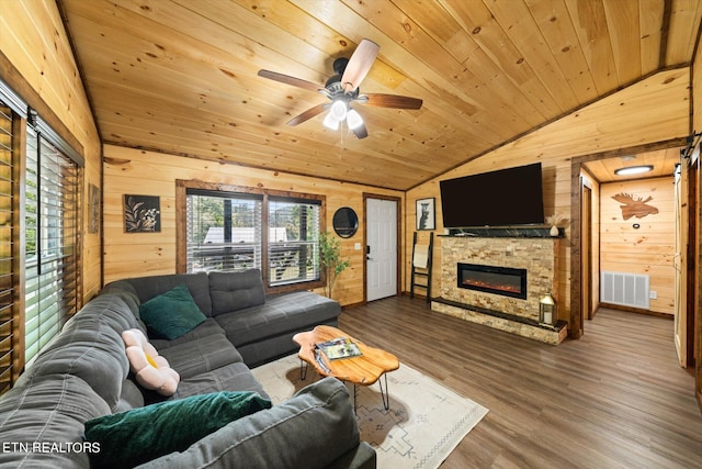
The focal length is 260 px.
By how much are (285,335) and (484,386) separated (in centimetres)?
202

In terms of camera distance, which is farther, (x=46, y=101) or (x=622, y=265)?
(x=622, y=265)

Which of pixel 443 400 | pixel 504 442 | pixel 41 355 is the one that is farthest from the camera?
pixel 443 400

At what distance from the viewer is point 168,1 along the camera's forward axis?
5.11ft

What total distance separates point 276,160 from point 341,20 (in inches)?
85.3

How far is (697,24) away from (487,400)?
11.6ft

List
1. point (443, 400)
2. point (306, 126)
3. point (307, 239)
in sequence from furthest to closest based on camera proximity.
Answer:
point (307, 239), point (306, 126), point (443, 400)

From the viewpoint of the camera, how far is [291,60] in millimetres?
2084

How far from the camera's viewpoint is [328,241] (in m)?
4.47

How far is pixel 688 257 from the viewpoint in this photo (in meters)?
2.51

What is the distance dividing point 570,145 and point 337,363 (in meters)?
3.94

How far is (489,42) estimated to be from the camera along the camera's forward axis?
2.10m

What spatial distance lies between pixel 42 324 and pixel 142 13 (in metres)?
1.91

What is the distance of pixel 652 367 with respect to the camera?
8.66 feet

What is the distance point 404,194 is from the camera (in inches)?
223

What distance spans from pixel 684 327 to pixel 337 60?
4.17 meters

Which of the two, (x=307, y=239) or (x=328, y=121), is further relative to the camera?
(x=307, y=239)

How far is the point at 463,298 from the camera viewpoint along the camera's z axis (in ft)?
14.0

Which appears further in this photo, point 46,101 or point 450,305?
point 450,305

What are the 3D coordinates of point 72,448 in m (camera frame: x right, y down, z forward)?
(-0.77, 0.59, 0.72)

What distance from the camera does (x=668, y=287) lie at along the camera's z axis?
13.3 ft

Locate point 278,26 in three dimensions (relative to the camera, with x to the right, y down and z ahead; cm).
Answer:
(-50, -143, 180)

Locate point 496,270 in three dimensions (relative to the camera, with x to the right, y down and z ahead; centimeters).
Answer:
(221, 55, 396)
